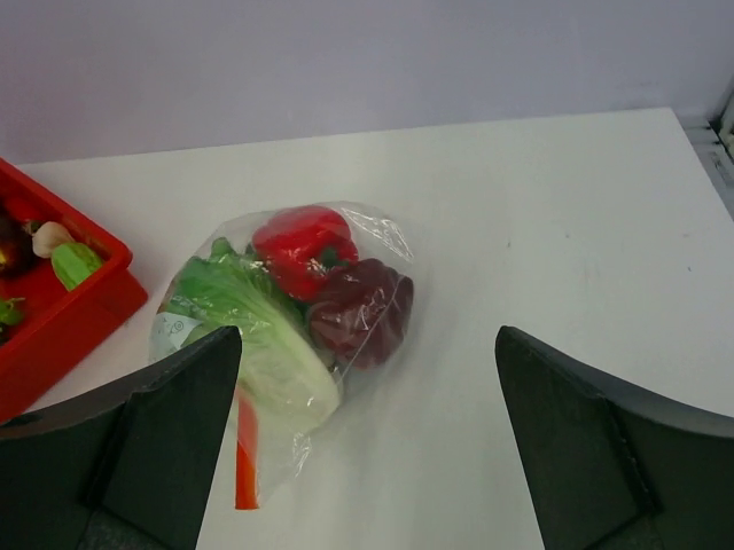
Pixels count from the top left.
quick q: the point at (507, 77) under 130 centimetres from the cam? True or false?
true
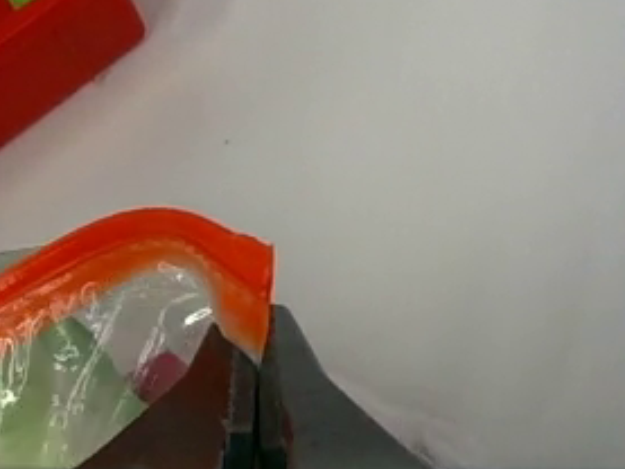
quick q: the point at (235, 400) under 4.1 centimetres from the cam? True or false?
false
